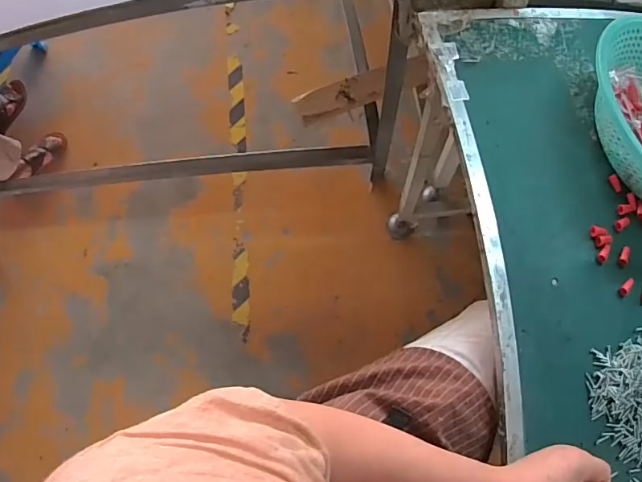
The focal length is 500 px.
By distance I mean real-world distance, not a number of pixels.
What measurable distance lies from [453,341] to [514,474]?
0.25 metres

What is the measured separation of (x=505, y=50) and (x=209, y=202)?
3.242ft

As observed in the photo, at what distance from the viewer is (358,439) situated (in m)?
0.34

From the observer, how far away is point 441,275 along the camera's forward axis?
1.32 m

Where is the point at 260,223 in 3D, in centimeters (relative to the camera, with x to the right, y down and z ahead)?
(-17.1, -5.0, 139.2)

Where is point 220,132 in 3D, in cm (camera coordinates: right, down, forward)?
(-29.8, -33.1, 146.4)

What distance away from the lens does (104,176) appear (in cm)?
129.7

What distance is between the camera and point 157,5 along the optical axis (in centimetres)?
69.5

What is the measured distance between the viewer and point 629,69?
58.2cm

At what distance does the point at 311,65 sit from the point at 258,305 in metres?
0.79

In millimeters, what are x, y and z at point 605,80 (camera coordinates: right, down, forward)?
(357, -185, 507)

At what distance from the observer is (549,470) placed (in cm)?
34.1

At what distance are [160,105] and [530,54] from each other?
120.5cm

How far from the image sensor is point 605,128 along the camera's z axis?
55.4 centimetres

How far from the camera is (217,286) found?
51.00 inches

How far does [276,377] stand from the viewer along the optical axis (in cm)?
120.7

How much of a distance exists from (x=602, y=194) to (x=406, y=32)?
1.364 ft
